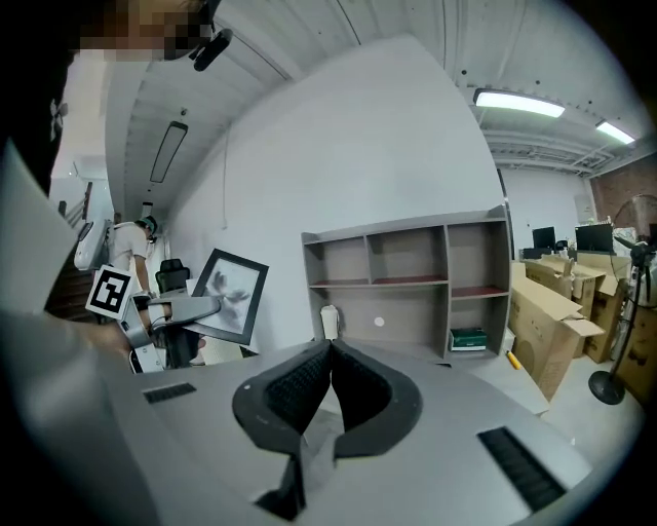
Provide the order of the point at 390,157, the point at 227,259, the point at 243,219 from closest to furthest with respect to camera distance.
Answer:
the point at 227,259 < the point at 390,157 < the point at 243,219

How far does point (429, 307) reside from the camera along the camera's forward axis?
642 millimetres

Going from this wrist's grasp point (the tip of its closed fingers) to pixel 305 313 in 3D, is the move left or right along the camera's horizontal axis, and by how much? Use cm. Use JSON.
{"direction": "left", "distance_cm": 15.1}

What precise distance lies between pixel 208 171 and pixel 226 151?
1.384 ft

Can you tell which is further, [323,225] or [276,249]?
[276,249]

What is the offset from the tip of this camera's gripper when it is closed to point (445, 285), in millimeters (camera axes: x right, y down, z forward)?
(476, 38, 440)

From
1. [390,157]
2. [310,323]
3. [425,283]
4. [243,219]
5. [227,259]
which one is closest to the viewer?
[227,259]

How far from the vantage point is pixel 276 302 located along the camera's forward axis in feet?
3.456

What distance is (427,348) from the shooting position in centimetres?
60.9

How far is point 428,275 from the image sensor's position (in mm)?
620

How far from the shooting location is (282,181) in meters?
0.950

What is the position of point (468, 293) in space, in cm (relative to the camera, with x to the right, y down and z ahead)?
(54.9, 12.1, 48.8)

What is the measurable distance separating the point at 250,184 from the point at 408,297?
1.352m

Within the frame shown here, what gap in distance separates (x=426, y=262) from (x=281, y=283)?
861mm

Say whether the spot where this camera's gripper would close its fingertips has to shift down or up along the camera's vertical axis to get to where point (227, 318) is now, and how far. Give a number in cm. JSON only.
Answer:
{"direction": "down", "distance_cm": 3.6}

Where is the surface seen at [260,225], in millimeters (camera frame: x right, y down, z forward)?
(-515, -274, 1067)

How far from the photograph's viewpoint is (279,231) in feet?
3.237

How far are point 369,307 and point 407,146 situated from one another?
84.5cm

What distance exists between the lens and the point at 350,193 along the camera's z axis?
76.5 cm

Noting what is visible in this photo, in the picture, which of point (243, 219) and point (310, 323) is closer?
point (310, 323)

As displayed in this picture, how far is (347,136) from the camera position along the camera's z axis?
735 millimetres

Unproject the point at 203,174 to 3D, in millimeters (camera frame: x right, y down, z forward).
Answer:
(-1653, -1159, 1526)

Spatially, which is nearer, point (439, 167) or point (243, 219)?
point (439, 167)

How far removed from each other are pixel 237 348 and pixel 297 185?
1.176 metres

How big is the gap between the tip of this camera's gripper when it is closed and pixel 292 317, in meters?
0.985

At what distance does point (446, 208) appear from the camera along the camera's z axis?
579mm

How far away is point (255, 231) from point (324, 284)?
724mm
